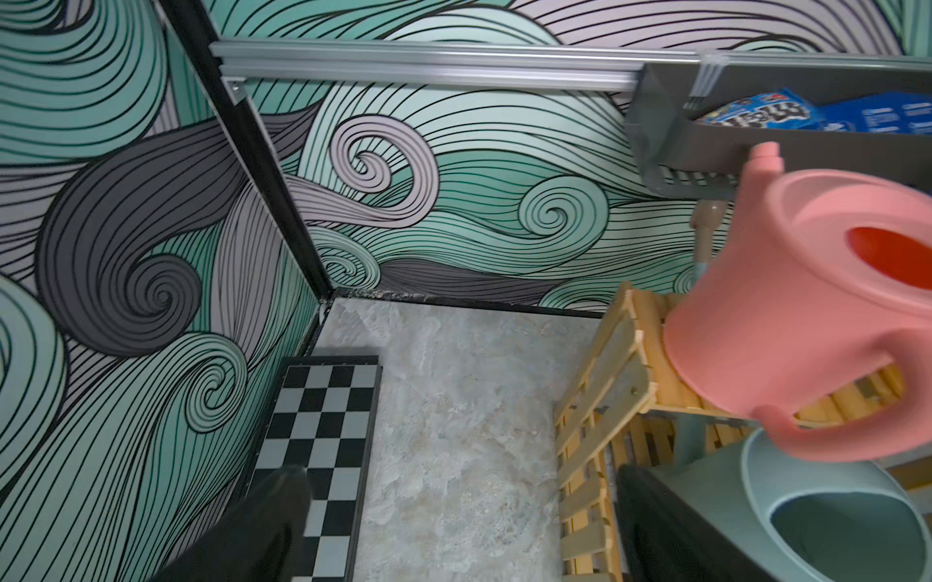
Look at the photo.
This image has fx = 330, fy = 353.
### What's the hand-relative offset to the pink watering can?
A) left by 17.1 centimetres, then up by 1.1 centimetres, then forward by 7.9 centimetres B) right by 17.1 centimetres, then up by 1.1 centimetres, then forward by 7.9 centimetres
B) right by 17.1 centimetres, then up by 1.1 centimetres, then forward by 7.9 centimetres

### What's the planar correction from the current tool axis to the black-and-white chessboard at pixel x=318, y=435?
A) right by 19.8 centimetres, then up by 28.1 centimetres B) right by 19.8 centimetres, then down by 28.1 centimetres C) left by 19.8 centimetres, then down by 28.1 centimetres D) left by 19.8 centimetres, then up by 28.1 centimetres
C) left by 19.8 centimetres, then down by 28.1 centimetres

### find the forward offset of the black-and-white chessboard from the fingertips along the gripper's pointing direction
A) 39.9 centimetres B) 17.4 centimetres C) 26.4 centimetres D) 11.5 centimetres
C) 26.4 centimetres

